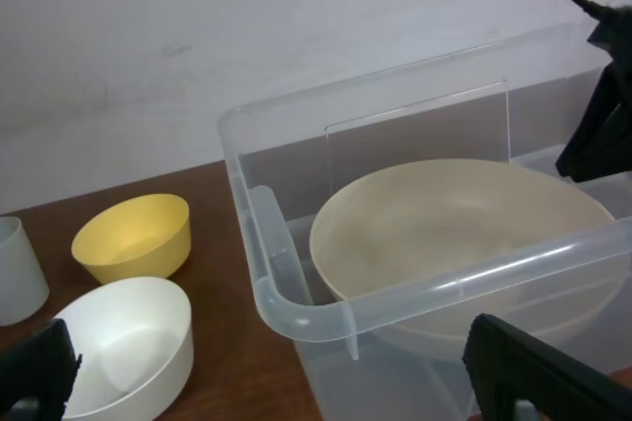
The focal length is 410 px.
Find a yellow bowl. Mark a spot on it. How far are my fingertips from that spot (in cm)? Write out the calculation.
Where the fingertips would meet: pixel (271, 339), depth ≈ 9.5 cm
Yellow bowl: pixel (134, 241), depth ≈ 44.6 cm
Ahead = object depth - fingertip depth = 44.6 - 9.5 = 35.1 cm
Right of the fingertips ≈ -15.2 cm
Down from the fingertips ≈ 1.8 cm
Distance = √(ahead² + right² + down²) = √(35.1² + (-15.2)² + 1.8²) = 38.3 cm
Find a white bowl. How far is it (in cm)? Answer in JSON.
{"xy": [128, 320], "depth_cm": 33.9}
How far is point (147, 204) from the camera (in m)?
0.451
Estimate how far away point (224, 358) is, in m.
0.308
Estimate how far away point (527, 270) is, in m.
0.162
